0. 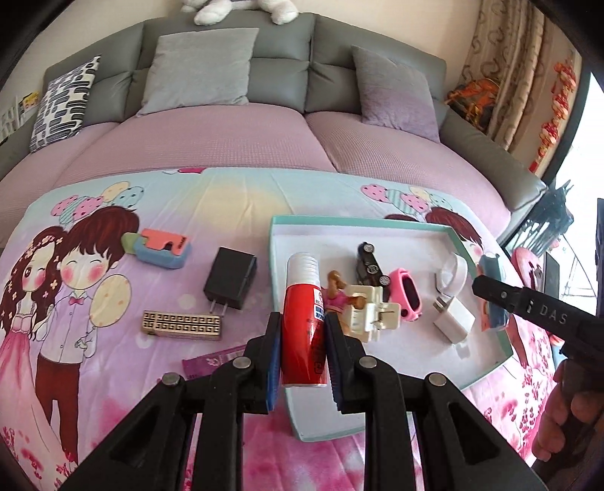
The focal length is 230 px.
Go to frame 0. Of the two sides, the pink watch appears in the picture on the right.
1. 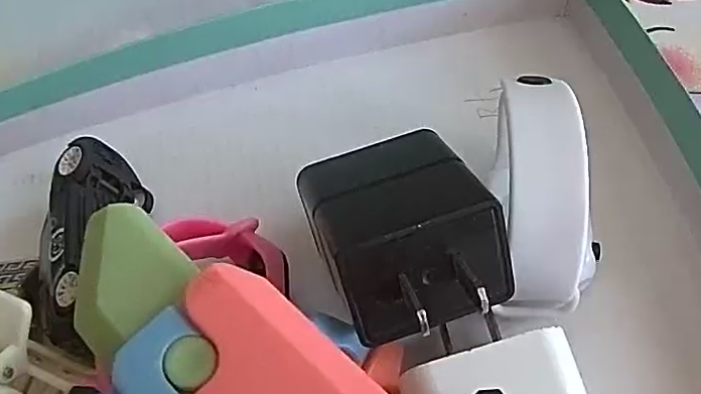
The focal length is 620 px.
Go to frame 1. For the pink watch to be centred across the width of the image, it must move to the right.
